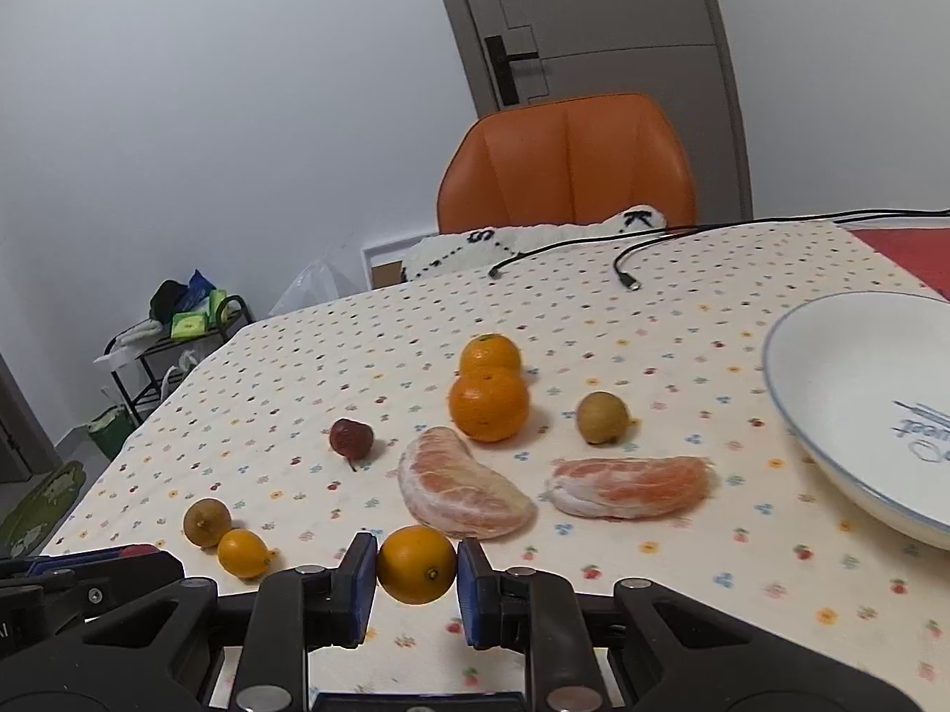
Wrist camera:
Q1. Held up as a printed transparency and seen from its reverse side, which side of the tiny orange fruit near [415, 558] would the brown round fruit near [206, 519] be on, right or left?
a. right
b. left
A1. a. right

Q2. Picture this frame reflected across its vertical center line. On which side of the brown round fruit near [206, 519], right or left, does the small orange fruit near [486, 397] land?
a. left
b. right
A2. a. left

Q3. Would the tiny orange fruit near [415, 558] need a longer hook than the brown round fruit near [206, 519] to pull it in to the camera?
a. no
b. yes
A3. a. no

